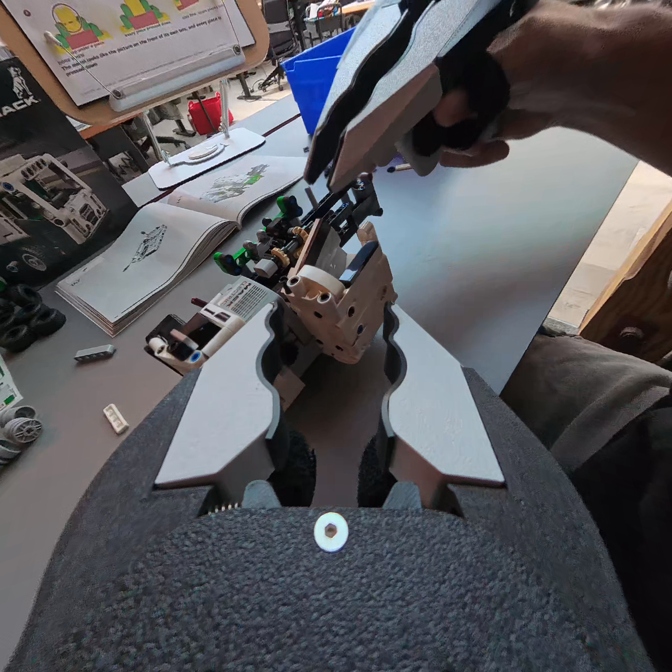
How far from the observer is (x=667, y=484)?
140 millimetres

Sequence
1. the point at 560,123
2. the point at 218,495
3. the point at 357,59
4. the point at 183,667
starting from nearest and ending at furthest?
the point at 183,667 < the point at 218,495 < the point at 357,59 < the point at 560,123

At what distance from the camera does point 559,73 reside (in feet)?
0.492

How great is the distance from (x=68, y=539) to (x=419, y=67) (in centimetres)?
19.1

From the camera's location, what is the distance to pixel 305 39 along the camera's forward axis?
3.715 m

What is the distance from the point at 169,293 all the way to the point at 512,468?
345 millimetres

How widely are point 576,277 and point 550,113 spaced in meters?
1.260

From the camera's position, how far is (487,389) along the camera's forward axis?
86 millimetres

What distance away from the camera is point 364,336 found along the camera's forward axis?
0.167m

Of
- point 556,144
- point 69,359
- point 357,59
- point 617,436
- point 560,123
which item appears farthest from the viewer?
point 556,144

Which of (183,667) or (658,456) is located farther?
(658,456)

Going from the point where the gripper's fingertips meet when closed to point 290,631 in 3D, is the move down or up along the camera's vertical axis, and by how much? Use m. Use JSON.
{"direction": "down", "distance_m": 0.056}

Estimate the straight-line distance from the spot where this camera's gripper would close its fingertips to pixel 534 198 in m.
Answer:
0.264

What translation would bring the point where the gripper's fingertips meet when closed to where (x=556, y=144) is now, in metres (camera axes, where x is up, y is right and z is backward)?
(0.210, 0.259, -0.178)

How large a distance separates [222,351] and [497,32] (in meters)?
0.174

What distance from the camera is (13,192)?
333mm

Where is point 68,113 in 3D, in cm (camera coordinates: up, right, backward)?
(30.3, -36.5, -38.5)

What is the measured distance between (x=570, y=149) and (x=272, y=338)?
0.415 meters

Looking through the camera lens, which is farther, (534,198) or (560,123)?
(534,198)

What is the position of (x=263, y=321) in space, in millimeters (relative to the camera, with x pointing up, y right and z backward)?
(6, -30, -116)

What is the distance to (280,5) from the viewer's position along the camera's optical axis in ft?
11.447

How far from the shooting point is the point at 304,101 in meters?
0.475

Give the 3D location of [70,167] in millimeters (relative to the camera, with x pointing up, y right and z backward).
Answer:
(217, -342, -363)

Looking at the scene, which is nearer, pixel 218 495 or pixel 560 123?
pixel 218 495

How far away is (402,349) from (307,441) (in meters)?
0.110

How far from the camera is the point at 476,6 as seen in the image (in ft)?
0.383

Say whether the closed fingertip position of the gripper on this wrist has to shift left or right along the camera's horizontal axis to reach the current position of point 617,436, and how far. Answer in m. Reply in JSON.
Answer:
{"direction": "right", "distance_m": 0.207}
